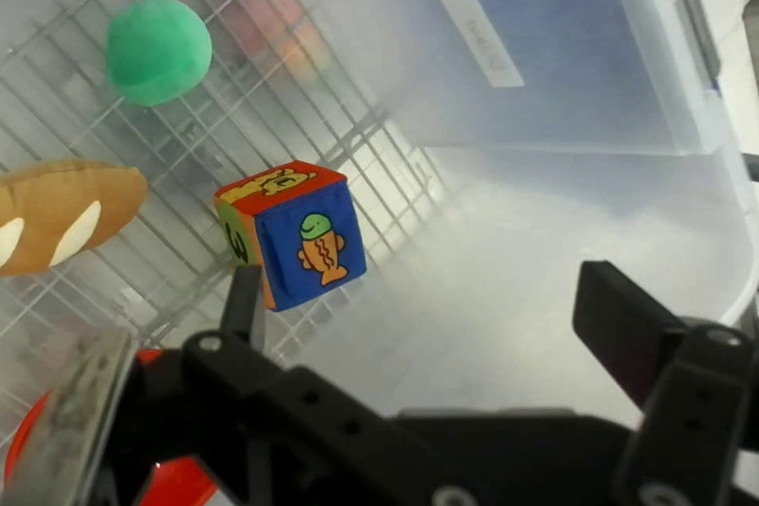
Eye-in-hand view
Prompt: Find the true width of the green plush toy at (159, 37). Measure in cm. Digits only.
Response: 6.4

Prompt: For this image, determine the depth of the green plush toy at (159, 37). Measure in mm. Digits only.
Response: 331

